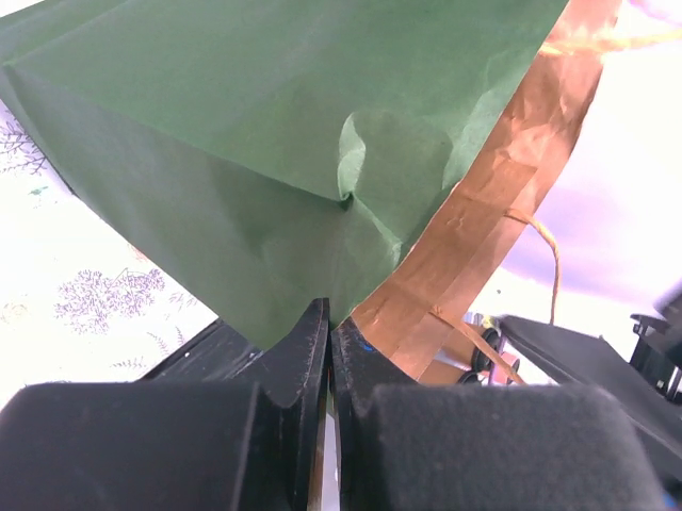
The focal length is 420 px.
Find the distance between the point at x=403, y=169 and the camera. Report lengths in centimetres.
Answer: 12.1 cm
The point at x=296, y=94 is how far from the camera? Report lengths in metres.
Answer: 0.135 m
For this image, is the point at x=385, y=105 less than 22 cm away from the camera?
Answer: yep
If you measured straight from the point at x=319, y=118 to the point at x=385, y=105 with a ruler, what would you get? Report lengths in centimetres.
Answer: 2.0 cm
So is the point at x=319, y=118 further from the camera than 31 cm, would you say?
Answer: nope
